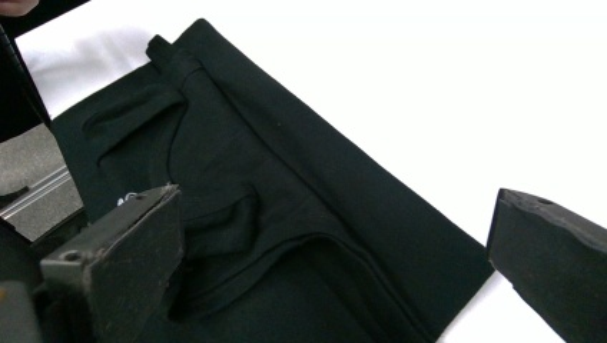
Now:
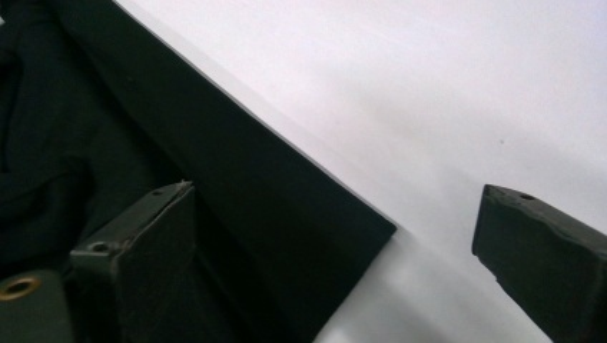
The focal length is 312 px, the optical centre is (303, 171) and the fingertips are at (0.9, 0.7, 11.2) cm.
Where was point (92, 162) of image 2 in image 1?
[256, 186]
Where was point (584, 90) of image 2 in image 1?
out of view
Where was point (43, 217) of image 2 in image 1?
[235, 226]
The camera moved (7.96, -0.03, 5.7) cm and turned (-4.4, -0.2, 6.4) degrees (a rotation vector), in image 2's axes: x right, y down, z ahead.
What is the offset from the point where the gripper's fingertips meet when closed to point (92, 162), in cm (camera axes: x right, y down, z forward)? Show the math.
Match in image 1: (256, 186)
Lens distortion: small
Corrected for the turn = (256, 186) rotated by (4.4, 0.2, -6.4) degrees = (258, 167)
Parallax in x = 258 - 92 = 166 px
Pixels from centre = 258 - 303 = -45 px
Depth = (focal length * move right - pixels from centre * move ahead) / parallax = (312 * 7.96 - (-45) * 5.7) / 166 = (2483.52 - (-256.5)) / 166 = 2740.02 / 166 = 16.5 cm
Right of the camera = (x - centre x) * depth / focal length = (92 - 303) * 16.5 / 312 = -11.2 cm
Down from the camera = (y - centre y) * depth / focal length = (162 - 171) * 16.5 / 312 = -0.5 cm
Offset = (right, down, depth) - fingertips = (-11.2, -0.5, 16.5) - (0.9, 0.7, 11.2) = (-12.1, -1.2, 5.3) cm
Would closing now pinch that exact spot? no
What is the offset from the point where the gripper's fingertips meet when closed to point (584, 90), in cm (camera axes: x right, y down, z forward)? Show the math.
Match in image 1: out of view, so can't triangulate
Depth: about 13.8 cm
Right of the camera: about 12.6 cm
Down from the camera: about -3.6 cm
Offset = (right, down, depth) - fingertips = (12.6, -3.6, 13.8) - (0.9, 0.7, 11.2) = (11.7, -4.3, 2.6) cm
Would closing now pinch that exact spot? no
